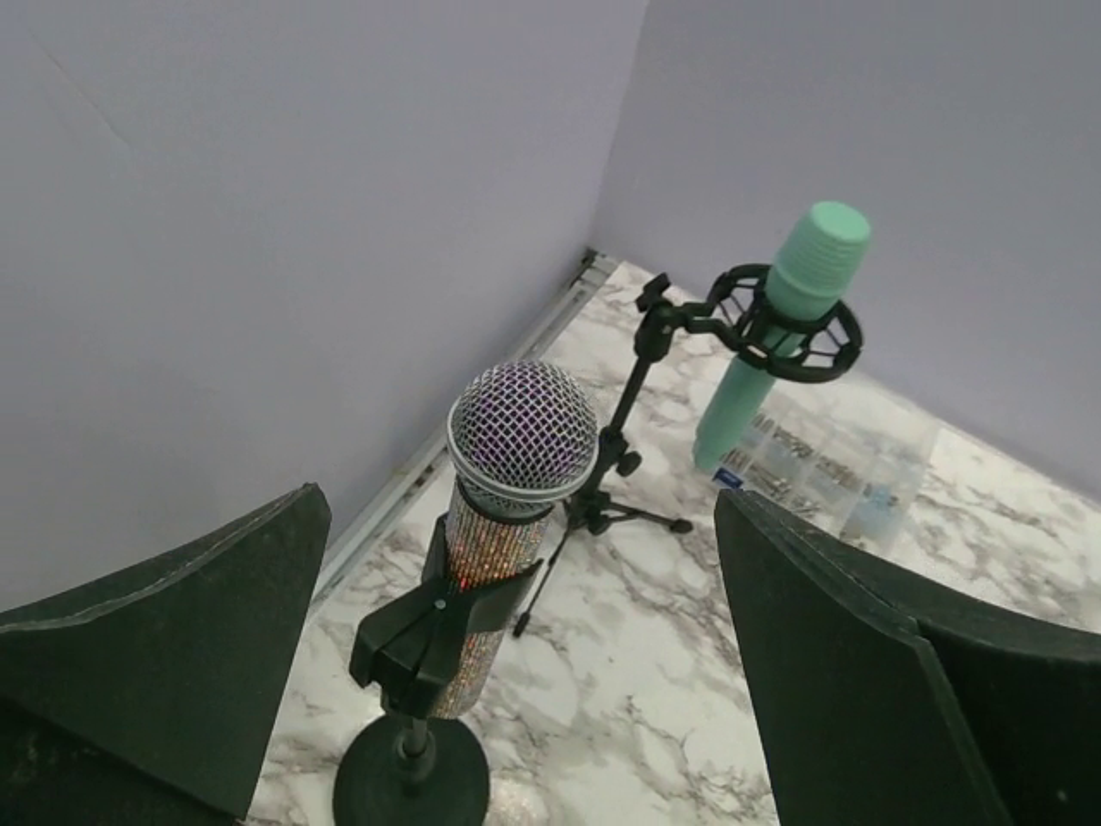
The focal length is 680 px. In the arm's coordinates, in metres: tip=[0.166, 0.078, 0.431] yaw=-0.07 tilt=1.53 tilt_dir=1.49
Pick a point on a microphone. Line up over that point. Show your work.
Microphone: pixel (816, 265)
Spot straight below the gripper: (444, 799)
Offset right in the picture ≈ 0.169 m
Offset up in the picture ≈ 0.219 m
Picture right, in the arm's axes = (cos(yaw), sin(yaw)) = (cos(-0.07), sin(-0.07)) = (0.998, -0.070)
Picture up, in the arm's axes = (-sin(yaw), cos(yaw)) = (0.070, 0.998)
Move = offset right × picture right + offset up × picture up = 0.169 × (0.998, -0.070) + 0.219 × (0.070, 0.998) = (0.184, 0.207) m
New position = tip + move = (0.166, 0.078) + (0.184, 0.207) = (0.350, 0.285) m
Distance to move = √(0.184² + 0.207²) = 0.277 m
Lined up before moving (within 0.02 m)? 0.277 ≥ 0.02, so no
